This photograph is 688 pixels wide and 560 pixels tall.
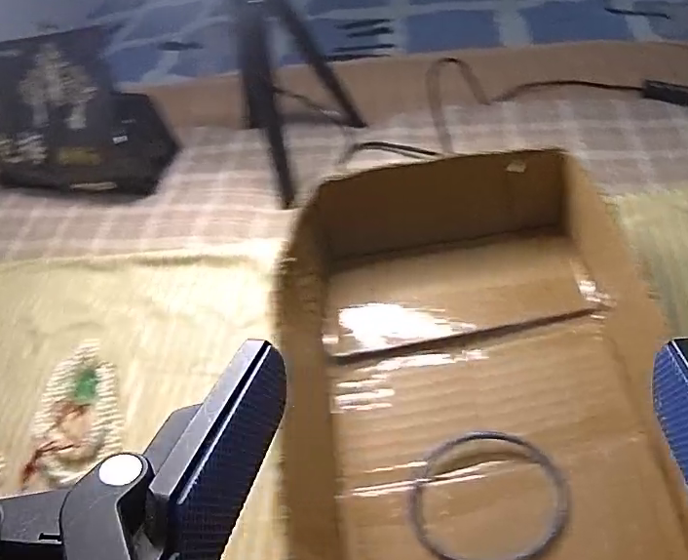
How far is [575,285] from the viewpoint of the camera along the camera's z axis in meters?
0.33

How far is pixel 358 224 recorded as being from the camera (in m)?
0.37

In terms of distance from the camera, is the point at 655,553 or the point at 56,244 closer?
the point at 655,553

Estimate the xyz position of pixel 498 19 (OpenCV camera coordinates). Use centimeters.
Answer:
(17.6, -30.6, 64.1)

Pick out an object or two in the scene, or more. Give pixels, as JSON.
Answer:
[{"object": "metal bangle", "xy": [490, 499]}]

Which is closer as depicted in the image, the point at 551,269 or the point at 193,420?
the point at 193,420

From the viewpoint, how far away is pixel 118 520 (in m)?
0.07

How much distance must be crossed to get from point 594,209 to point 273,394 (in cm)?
25.4

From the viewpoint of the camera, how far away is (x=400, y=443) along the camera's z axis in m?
0.29

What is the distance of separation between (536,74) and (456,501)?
15.94 inches

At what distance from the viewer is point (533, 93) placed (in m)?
0.49

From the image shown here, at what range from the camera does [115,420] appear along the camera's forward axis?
34.4 centimetres

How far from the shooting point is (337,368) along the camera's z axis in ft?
1.09

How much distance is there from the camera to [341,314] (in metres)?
0.36

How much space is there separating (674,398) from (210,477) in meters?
0.08

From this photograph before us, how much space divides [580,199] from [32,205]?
48.1cm

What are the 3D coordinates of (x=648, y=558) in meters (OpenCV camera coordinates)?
(0.126, 0.130, 0.222)

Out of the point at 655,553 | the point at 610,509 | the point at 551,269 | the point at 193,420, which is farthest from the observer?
the point at 551,269
